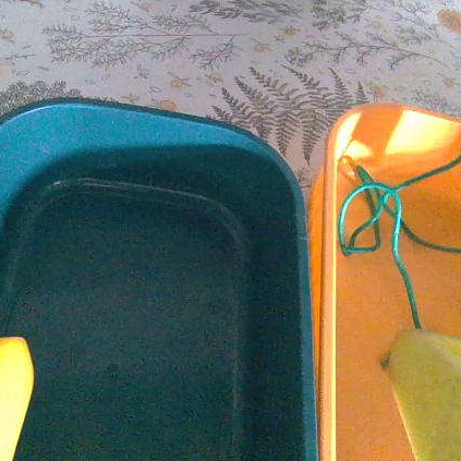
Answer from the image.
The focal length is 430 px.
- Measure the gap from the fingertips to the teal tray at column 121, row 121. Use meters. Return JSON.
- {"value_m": 0.160}
